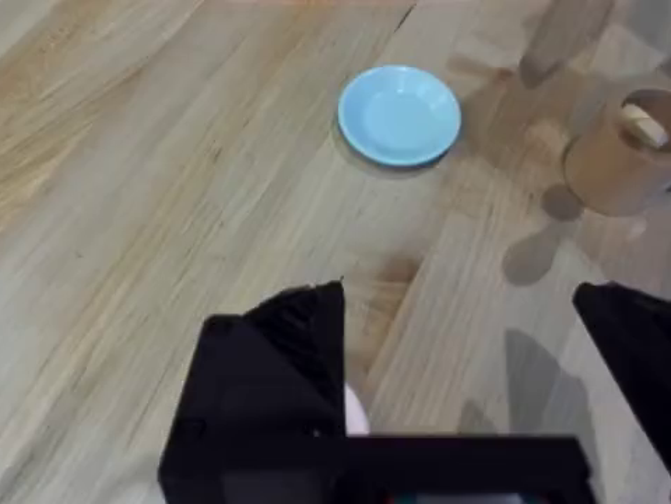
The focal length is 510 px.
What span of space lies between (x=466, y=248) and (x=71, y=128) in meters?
0.26

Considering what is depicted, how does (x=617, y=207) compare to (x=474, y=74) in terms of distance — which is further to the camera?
(x=474, y=74)

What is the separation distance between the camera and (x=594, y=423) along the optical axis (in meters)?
0.26

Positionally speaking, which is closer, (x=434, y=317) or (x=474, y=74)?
(x=434, y=317)

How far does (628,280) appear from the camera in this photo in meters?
0.30

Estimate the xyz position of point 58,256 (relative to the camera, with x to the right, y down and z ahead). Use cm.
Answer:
(-16.1, 0.3, 29.9)

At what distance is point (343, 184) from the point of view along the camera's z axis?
1.054ft

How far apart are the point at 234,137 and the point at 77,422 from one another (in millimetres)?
188

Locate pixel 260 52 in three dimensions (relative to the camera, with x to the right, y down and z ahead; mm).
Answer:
(-53, -141, 364)

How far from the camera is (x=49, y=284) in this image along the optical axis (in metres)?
0.29

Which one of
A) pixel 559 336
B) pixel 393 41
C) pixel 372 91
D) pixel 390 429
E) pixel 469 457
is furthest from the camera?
pixel 393 41

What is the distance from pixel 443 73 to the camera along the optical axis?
35.9 centimetres

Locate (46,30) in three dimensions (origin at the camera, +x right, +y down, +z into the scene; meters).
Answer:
(-0.206, -0.158, 0.369)

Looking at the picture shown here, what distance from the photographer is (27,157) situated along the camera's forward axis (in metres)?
0.33

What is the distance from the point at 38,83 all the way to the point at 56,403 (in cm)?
21.7

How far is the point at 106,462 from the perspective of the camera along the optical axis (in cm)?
25.4

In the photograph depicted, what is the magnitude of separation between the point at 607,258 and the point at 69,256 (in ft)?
1.04

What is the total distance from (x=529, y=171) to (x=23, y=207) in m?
0.32

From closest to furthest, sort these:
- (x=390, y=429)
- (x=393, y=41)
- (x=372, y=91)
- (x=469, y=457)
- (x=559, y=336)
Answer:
(x=469, y=457) < (x=390, y=429) < (x=559, y=336) < (x=372, y=91) < (x=393, y=41)

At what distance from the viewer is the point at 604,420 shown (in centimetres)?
26.5

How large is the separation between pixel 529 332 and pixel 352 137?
0.16 metres

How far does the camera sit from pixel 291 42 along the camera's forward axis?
368 millimetres

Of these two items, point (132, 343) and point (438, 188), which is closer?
point (132, 343)
